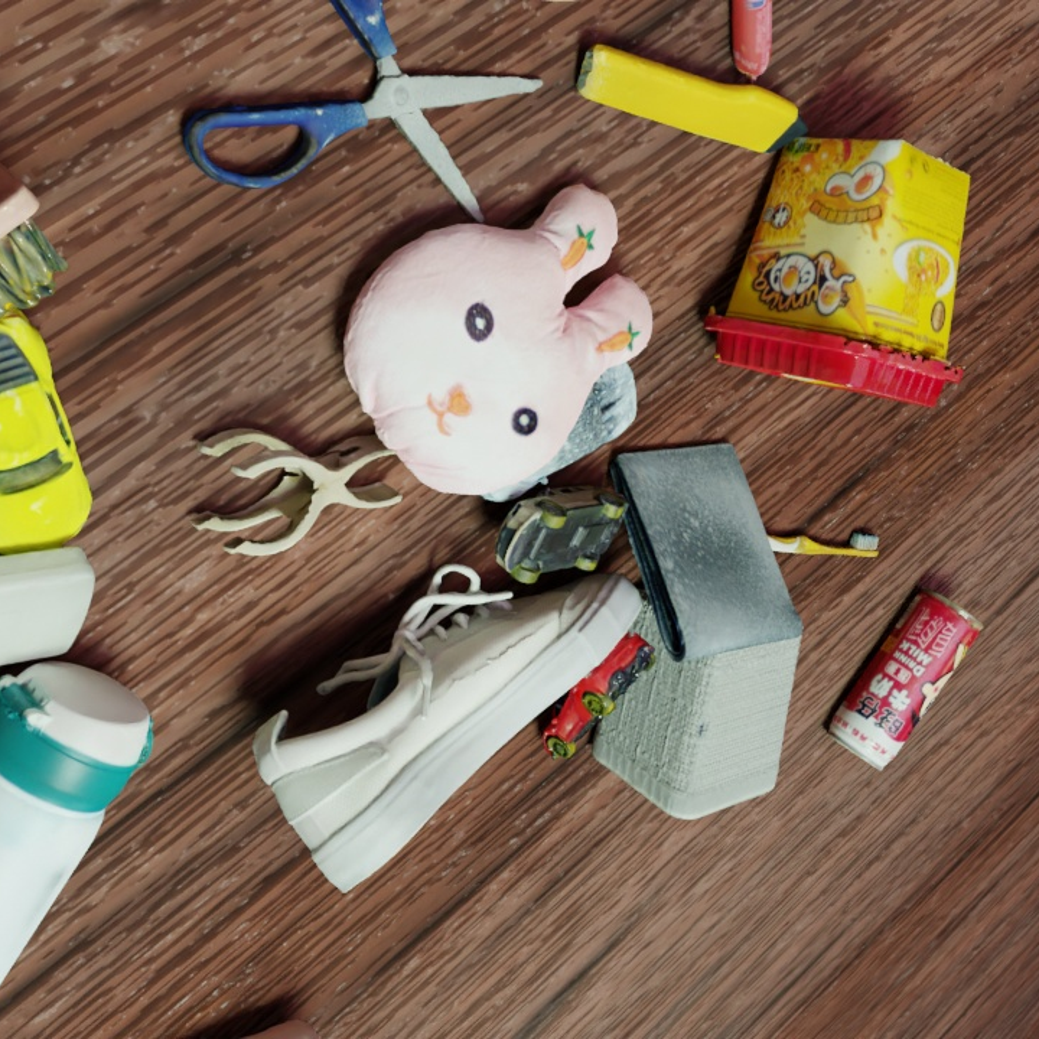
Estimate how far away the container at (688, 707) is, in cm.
79.6
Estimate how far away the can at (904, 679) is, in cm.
98.8
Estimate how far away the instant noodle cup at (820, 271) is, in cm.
70.3
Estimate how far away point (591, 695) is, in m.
0.739
